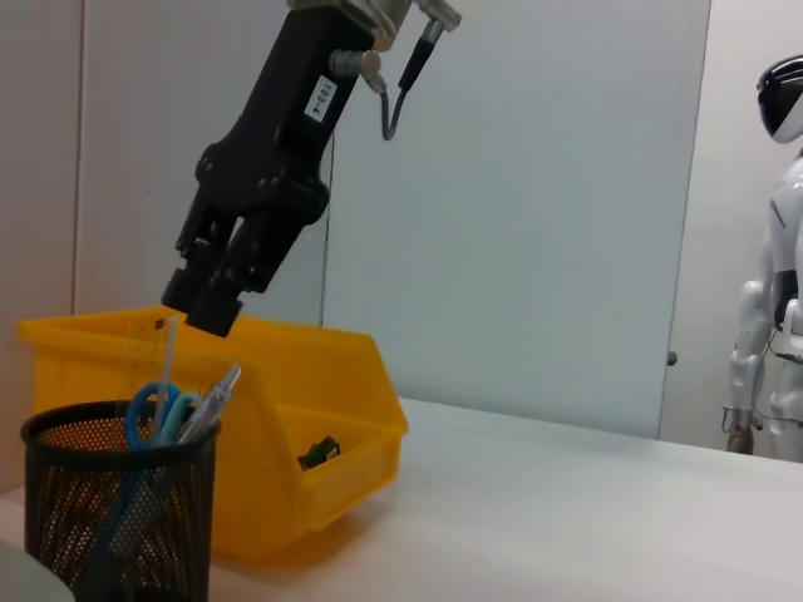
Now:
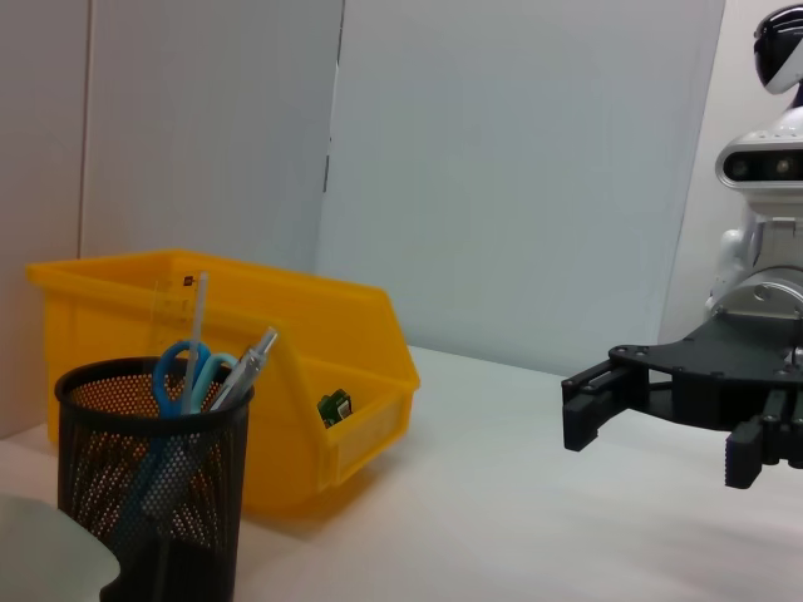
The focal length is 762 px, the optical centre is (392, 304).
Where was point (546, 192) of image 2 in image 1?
[540, 241]
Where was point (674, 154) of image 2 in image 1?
[663, 199]
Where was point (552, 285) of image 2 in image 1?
[551, 333]
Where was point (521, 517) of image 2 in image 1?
[511, 561]
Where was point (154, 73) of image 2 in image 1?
[146, 138]
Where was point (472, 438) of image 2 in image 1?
[468, 486]
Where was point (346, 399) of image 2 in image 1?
[335, 446]
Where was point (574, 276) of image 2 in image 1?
[572, 323]
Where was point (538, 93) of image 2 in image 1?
[527, 146]
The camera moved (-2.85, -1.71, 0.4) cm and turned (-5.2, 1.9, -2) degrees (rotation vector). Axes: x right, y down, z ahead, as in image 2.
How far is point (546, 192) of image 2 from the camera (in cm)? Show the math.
In image 1: (540, 241)
Lens distortion: small
Corrected for the turn = (540, 241) rotated by (5.2, -1.9, 2) degrees = (519, 176)
Parallax in x = 519 - 546 = -27 px
Pixels from centre = 519 - 392 = 127 px
Depth = (focal length · move right - pixels from centre · move ahead) / parallax = (762 · (-2.85) - 127 · 0.4) / (-27) = (-2171.7 - 50.8) / (-27) = -2222.5 / (-27) = 82.3 cm
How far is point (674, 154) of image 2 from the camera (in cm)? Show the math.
In image 1: (663, 199)
Lens distortion: small
Corrected for the turn = (663, 199) rotated by (5.2, -1.9, 2) degrees = (644, 138)
Parallax in x = 644 - 674 = -30 px
Pixels from centre = 644 - 392 = 252 px
Depth = (focal length · move right - pixels from centre · move ahead) / parallax = (762 · (-2.85) - 252 · 0.4) / (-30) = (-2171.7 - 100.8) / (-30) = -2272.5 / (-30) = 75.8 cm
